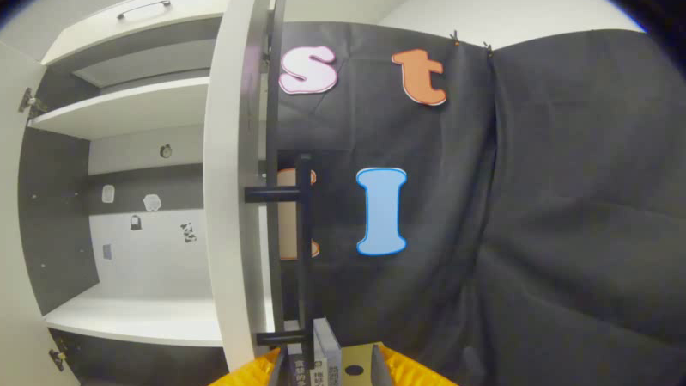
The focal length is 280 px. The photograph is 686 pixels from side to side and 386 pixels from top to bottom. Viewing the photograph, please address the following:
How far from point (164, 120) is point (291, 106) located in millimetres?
443

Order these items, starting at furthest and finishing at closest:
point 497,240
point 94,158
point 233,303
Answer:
point 497,240 → point 94,158 → point 233,303

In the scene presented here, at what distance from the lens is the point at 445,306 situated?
987 millimetres

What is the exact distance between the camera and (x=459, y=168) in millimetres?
927

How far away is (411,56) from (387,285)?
39.12 inches

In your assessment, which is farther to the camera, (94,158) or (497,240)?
(497,240)

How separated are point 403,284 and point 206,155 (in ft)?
3.10

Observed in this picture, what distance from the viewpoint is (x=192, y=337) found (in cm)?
37.3

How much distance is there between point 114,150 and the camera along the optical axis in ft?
1.74

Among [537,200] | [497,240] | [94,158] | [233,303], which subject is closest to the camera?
[233,303]

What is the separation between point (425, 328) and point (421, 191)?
0.64 m

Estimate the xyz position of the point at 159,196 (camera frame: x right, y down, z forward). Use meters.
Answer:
(-0.454, -0.009, 0.577)

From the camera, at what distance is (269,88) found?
0.37 metres

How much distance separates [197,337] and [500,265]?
97.4 centimetres

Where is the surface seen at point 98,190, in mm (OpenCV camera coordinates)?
(-633, -45, 511)

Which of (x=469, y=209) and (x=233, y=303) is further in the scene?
(x=469, y=209)

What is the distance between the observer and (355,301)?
908 millimetres

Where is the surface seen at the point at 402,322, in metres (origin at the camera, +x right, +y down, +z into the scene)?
(0.242, 0.560, 0.940)

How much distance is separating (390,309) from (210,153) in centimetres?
98.3

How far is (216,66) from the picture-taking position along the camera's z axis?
11.8 centimetres

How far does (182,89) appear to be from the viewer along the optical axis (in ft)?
1.23

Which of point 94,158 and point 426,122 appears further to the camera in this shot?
point 426,122

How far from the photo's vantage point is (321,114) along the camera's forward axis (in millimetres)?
892
